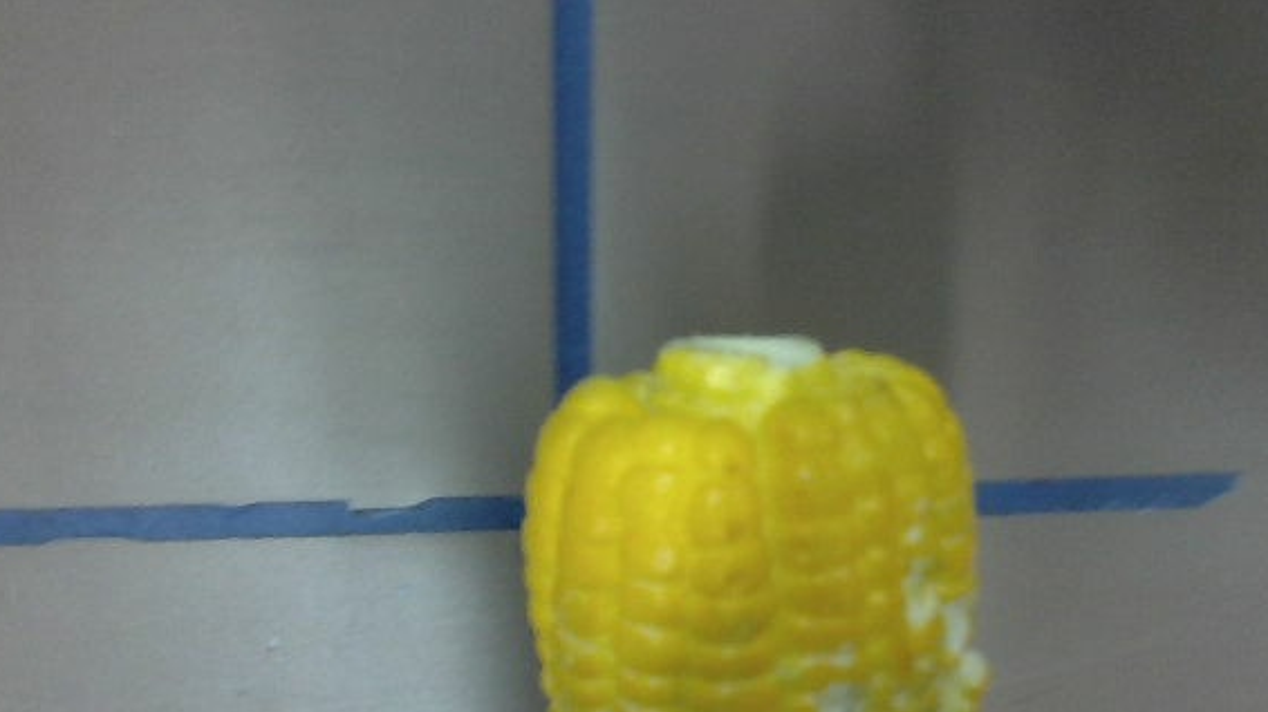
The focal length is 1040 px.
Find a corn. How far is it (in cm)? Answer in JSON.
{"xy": [751, 583], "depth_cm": 12.6}
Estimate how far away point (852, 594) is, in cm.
12.8
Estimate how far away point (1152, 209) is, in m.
0.276
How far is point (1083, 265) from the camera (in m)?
0.278
